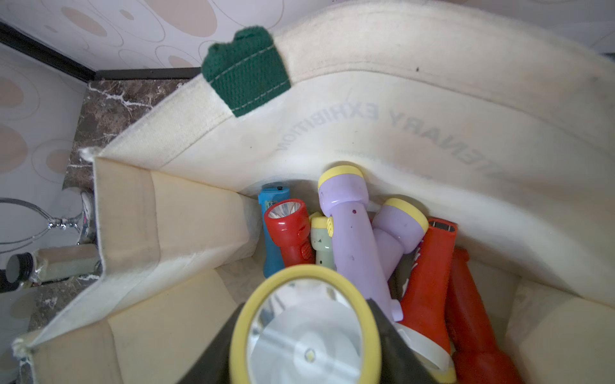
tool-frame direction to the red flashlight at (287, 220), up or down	down
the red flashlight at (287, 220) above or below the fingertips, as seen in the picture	above
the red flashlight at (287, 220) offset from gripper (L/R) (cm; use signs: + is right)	-2.0
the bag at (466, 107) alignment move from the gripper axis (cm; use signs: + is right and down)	+6.9, -7.6
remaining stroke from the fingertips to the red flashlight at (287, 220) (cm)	11.3
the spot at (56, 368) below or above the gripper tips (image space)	below
